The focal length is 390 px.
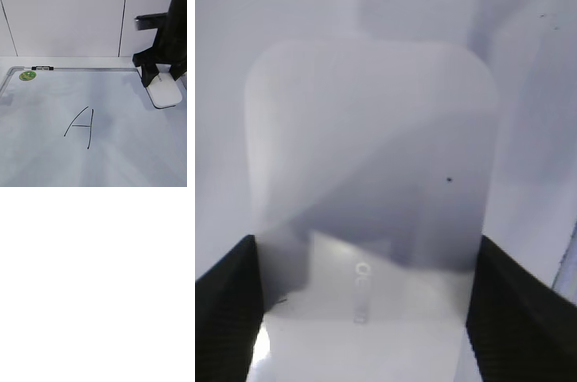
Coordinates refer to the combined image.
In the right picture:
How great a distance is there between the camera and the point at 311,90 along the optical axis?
0.096 meters

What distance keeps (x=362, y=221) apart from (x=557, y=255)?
0.201 meters

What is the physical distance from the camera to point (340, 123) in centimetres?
9.9

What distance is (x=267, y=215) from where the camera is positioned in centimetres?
10.7

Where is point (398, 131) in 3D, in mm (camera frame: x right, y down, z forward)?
(3, -15, 100)

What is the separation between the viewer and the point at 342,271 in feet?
0.373

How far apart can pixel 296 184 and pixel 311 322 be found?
4.6 centimetres

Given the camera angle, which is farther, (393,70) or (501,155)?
(501,155)

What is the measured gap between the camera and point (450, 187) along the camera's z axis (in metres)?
0.104

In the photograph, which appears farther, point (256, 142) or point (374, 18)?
point (374, 18)

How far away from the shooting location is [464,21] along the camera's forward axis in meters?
0.229

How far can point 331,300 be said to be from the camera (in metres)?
0.118

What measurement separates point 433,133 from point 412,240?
0.100ft

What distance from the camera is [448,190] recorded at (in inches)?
4.12

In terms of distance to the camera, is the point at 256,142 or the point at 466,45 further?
the point at 466,45

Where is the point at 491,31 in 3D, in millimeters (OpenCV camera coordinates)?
(62, -94, 231)

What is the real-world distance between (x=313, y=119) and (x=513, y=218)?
0.193m
